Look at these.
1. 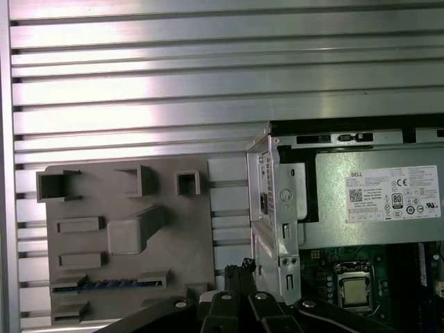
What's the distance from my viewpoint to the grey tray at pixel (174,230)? 36.6cm
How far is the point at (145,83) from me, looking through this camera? 37.8cm
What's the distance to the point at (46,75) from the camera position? 37.6cm
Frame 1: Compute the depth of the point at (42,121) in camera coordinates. 37.4cm
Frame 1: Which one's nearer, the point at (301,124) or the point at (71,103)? the point at (301,124)
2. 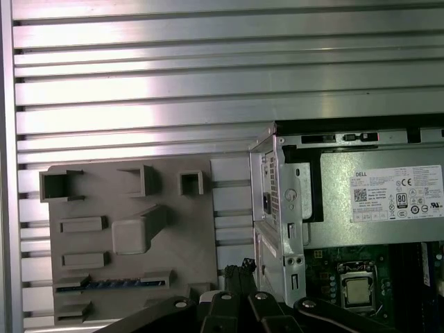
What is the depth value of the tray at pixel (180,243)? 36.6cm
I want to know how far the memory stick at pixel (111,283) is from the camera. 35.1cm
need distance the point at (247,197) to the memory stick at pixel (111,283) 20.9cm
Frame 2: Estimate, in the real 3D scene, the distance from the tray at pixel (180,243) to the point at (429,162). 28.6cm
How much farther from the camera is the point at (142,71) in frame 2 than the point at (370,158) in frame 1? 15.8cm
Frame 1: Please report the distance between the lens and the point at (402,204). 22.0cm
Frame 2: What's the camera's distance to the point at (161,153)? 37.5cm
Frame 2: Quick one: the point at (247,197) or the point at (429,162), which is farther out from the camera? the point at (247,197)
